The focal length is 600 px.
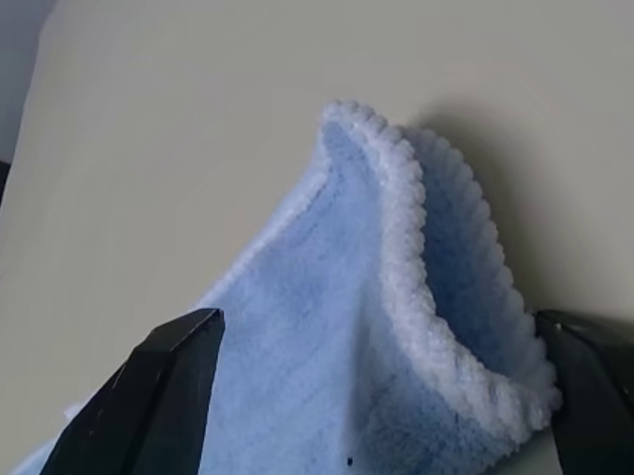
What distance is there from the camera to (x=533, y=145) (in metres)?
0.14

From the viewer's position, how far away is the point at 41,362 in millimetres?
398

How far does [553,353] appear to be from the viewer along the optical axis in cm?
11.3

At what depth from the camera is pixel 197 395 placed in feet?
0.36

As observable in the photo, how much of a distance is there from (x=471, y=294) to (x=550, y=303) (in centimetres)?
1.8

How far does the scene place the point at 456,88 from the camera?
6.33 inches

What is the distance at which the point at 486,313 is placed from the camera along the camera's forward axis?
0.418 feet

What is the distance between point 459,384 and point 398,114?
9.4 centimetres

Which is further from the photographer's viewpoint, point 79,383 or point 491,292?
point 79,383

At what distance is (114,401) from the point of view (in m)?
0.09

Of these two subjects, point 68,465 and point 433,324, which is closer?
point 68,465

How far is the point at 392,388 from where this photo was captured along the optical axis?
0.12m

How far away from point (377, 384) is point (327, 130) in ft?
0.23

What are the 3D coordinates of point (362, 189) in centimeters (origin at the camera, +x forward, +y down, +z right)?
(15.6, -1.2, 1.2)

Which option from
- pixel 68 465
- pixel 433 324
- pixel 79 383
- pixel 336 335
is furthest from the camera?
pixel 79 383

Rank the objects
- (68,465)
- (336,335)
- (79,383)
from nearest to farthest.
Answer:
(68,465)
(336,335)
(79,383)

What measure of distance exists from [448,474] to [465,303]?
3.7cm

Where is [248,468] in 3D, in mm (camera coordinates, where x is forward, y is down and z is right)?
(173, 69, -20)

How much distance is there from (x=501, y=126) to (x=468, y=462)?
0.257 feet

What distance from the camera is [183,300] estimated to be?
24.8cm

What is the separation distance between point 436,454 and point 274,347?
0.242 feet

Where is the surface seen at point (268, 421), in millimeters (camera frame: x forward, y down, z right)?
(173, 54, -14)

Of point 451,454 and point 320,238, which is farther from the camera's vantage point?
point 320,238
